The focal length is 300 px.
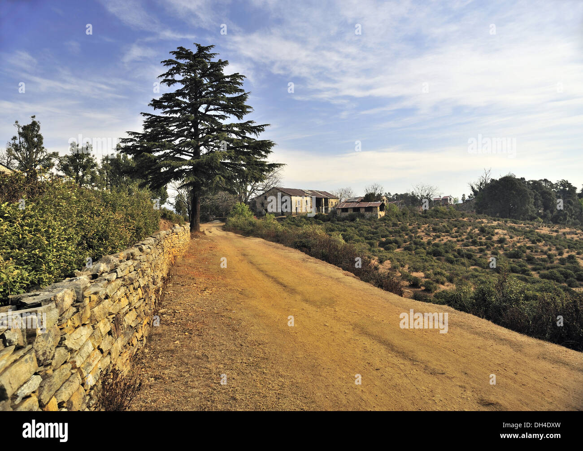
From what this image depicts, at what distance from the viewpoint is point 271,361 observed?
5.87 metres

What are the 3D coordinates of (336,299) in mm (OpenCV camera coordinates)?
(1452, 2407, 9758)

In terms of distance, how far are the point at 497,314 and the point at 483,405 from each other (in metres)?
5.51

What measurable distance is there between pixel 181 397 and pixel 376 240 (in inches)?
1231

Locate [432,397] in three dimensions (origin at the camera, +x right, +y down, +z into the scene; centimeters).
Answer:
(232, 283, 495)

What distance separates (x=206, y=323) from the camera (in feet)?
24.4

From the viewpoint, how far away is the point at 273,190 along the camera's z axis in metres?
60.5

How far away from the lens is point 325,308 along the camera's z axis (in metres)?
8.92

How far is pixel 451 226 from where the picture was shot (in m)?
43.7

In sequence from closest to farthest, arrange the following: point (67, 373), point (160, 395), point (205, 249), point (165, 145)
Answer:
point (67, 373)
point (160, 395)
point (205, 249)
point (165, 145)

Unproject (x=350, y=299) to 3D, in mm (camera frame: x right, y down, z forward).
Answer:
(1928, 2419, 9805)

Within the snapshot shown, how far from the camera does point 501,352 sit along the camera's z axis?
6.64 metres

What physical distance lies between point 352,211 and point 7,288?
2130 inches

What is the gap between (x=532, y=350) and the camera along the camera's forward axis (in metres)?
6.82

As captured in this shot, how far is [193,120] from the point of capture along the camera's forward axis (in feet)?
74.6

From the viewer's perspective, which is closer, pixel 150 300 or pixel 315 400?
pixel 315 400

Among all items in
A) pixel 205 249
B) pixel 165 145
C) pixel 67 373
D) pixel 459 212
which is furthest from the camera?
pixel 459 212

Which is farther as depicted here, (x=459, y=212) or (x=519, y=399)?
(x=459, y=212)

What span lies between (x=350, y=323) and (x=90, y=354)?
5.90m

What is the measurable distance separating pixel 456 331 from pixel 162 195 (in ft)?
124

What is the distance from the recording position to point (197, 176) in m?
23.0

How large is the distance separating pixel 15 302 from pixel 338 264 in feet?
42.7

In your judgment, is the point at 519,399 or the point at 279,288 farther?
the point at 279,288
